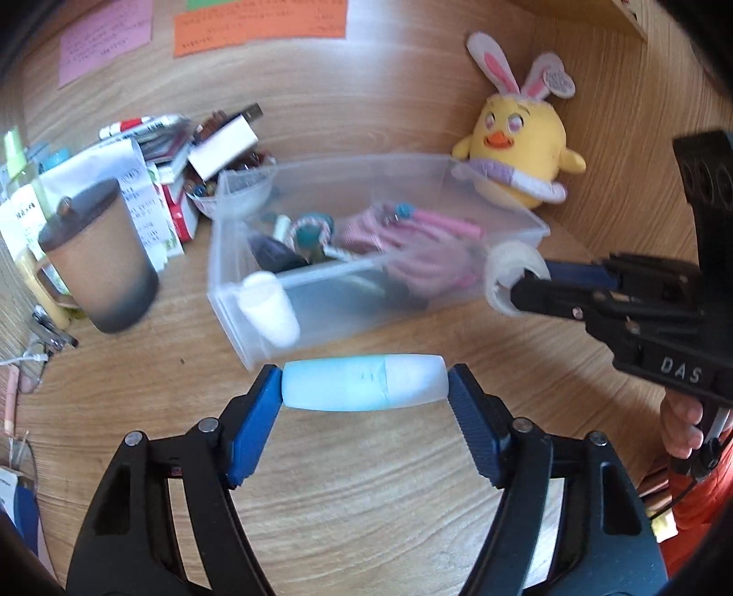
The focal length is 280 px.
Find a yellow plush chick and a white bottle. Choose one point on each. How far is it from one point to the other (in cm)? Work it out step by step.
Yellow plush chick: pixel (520, 131), depth ≈ 27.5 cm
White bottle: pixel (357, 383), depth ≈ 11.0 cm
Gap across the image ≈ 31.8 cm
Depth gap = 27.5 - 11.0 = 16.5 cm
Distance = √(gap across the image² + depth gap²) = √(31.8² + 16.5²) = 35.8 cm
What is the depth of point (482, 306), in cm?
23.6
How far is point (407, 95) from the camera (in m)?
0.318
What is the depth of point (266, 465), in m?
0.137
